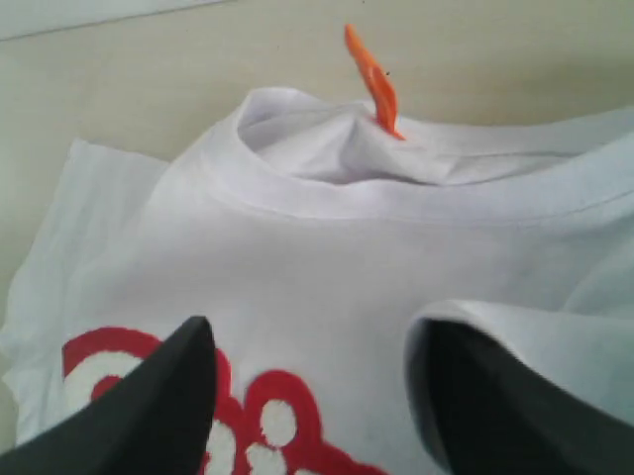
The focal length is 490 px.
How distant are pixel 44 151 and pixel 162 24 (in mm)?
161

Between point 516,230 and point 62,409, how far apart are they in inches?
9.36

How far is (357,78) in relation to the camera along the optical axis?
221 mm

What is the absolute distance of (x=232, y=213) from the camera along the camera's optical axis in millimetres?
185

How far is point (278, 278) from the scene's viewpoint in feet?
0.665

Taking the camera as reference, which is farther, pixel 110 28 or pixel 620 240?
pixel 110 28

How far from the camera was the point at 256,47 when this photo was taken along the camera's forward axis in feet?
0.900

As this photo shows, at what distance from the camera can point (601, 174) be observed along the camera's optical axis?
0.132 m

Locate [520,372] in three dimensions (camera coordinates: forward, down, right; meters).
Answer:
(0.087, 0.027, 0.036)

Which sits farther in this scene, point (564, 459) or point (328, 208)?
point (328, 208)

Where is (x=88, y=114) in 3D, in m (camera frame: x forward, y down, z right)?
(0.382, -0.080, -0.176)

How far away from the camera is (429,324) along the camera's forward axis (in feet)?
0.382

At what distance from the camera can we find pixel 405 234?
6.76 inches

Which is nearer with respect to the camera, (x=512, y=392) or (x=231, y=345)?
(x=512, y=392)

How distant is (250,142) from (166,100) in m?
0.157

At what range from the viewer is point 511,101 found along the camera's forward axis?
173 mm

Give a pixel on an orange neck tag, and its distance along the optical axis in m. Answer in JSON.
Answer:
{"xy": [371, 83], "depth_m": 0.147}

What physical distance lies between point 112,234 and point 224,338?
0.136m
